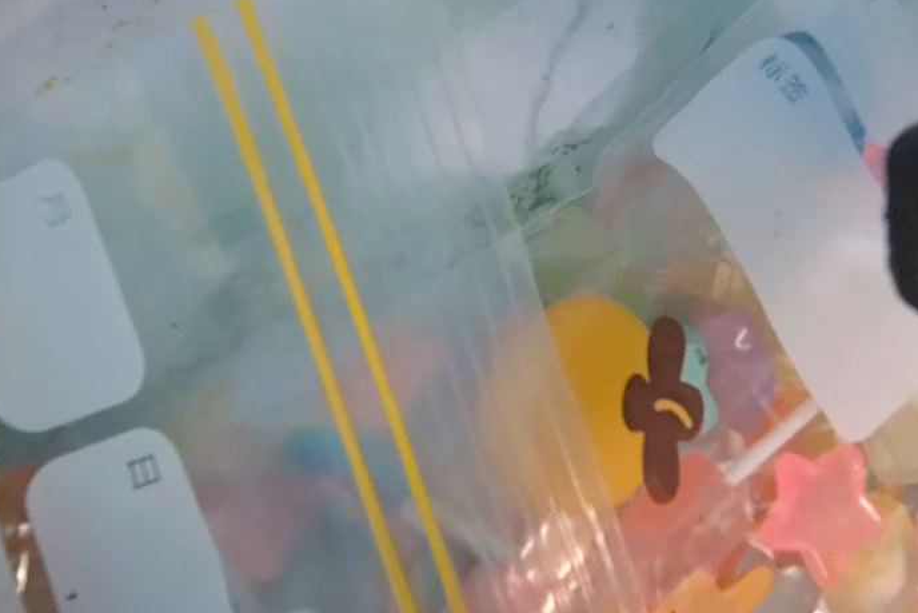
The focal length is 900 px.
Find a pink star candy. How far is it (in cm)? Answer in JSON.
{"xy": [826, 521], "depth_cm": 14.6}
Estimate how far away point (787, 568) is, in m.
0.145
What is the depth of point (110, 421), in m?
0.107
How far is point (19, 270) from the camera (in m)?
0.105
